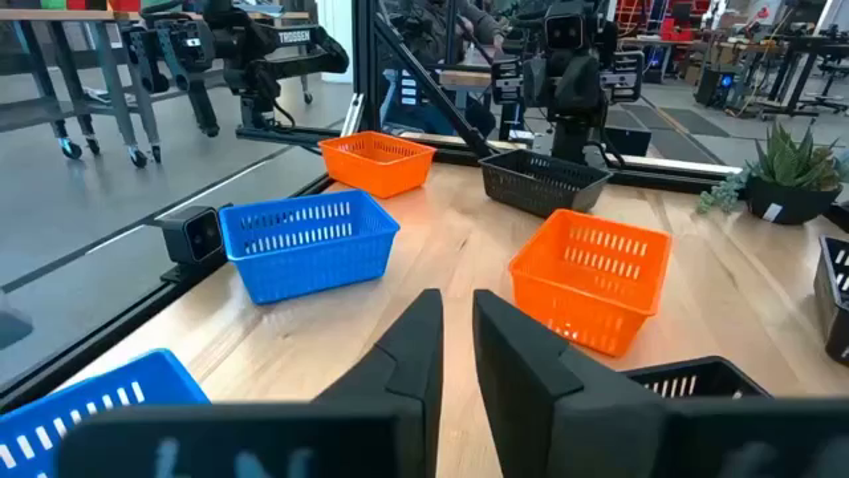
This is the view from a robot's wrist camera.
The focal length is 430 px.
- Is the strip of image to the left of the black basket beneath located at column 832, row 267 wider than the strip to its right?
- Yes
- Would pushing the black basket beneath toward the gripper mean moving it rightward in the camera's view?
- No
